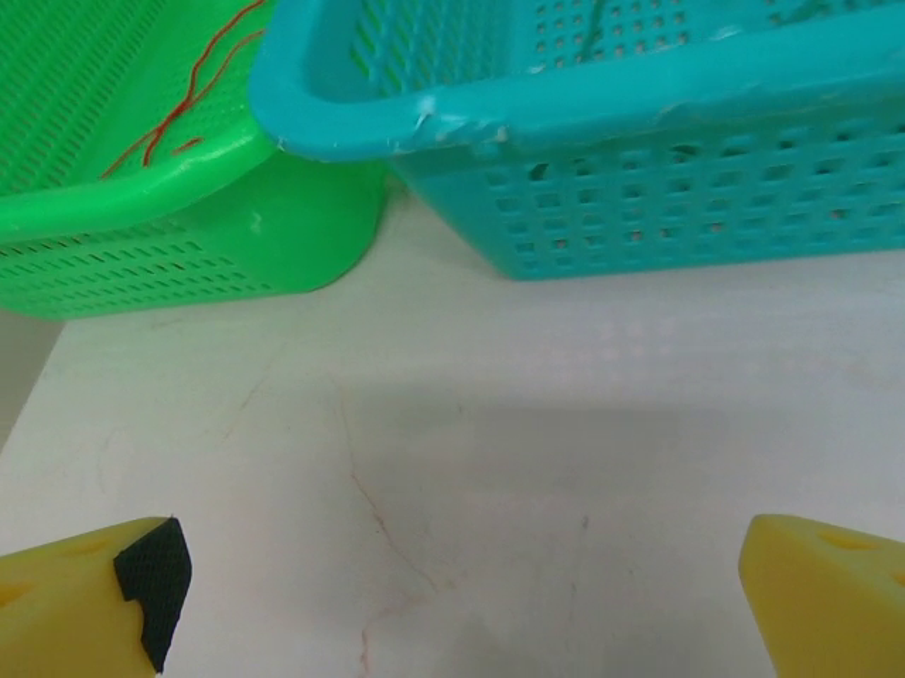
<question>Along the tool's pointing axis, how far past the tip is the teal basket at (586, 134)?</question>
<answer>Approx. 3.1 cm.</answer>
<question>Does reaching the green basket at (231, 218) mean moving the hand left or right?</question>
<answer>The green basket at (231, 218)? left.</answer>
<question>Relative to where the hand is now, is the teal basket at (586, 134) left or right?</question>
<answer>Should be right.</answer>
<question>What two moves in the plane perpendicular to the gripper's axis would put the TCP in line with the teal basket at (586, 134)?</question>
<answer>You'd move 2.1 cm to the right and 6.2 cm up.</answer>
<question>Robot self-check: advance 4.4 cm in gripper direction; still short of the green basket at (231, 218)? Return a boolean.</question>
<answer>true</answer>
